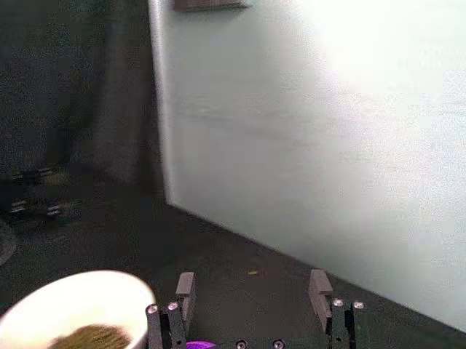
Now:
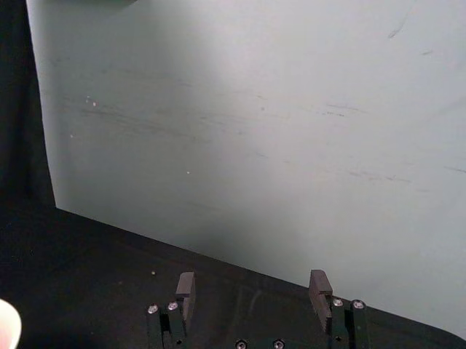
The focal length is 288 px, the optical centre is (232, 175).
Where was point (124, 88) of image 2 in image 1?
[231, 94]
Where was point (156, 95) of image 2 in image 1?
[259, 100]
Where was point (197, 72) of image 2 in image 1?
[301, 75]
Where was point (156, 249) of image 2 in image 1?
[254, 250]
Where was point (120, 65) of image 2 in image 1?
[228, 73]
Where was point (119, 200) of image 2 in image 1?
[222, 198]
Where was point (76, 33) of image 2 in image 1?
[192, 48]
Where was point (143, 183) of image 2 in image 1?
[244, 184]
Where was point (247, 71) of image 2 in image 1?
[355, 71]
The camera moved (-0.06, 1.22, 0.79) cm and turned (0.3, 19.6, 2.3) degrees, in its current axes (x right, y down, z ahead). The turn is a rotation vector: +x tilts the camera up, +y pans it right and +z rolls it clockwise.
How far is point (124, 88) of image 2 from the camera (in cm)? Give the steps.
Same point in image 1: (231, 94)
Lens distortion: small
Corrected for the turn = (231, 94) rotated by (-0.3, -19.6, -2.3) degrees = (125, 93)
Parallax in y = 93 − 88 = 5 px, too small to triangulate
Estimated depth ≈ 79.9 cm
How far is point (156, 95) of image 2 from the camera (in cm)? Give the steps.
Same point in image 1: (259, 100)
Lens distortion: small
Corrected for the turn = (259, 100) rotated by (-0.3, -19.6, -2.3) degrees = (156, 100)
Parallax in y = 100 − 95 = 5 px, too small to triangulate
Estimated depth ≈ 77.7 cm
